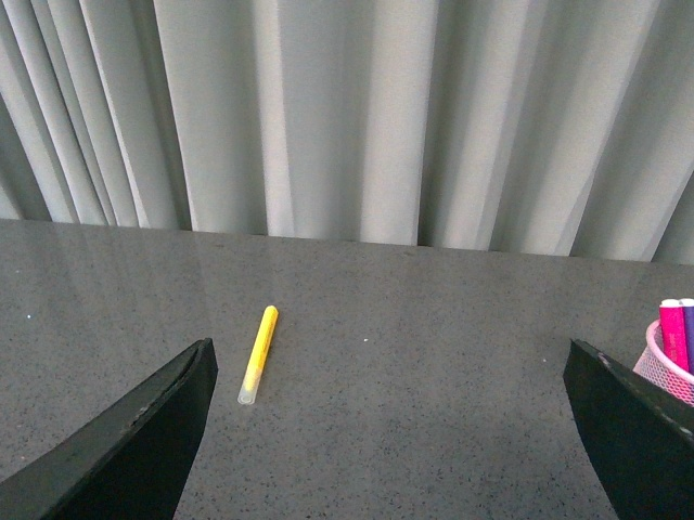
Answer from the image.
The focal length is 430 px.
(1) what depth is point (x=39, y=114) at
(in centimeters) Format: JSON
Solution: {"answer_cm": 60.6}
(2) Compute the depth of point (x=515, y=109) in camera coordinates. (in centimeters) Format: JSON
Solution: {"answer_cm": 56.7}
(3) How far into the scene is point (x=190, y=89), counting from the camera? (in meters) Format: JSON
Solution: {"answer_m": 0.562}
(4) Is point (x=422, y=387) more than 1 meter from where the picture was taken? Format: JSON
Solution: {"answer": false}
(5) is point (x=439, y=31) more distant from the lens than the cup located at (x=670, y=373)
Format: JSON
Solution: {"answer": true}
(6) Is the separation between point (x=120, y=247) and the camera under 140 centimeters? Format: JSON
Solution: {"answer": true}
